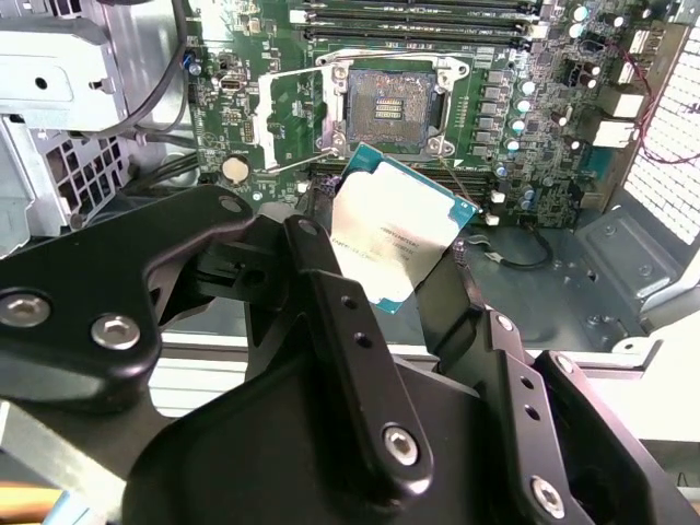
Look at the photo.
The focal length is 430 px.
Distance from camera to the spot at pixel 587,164 minus distance to the spot at pixel 275,308: what is it?
Answer:
~0.208 m.
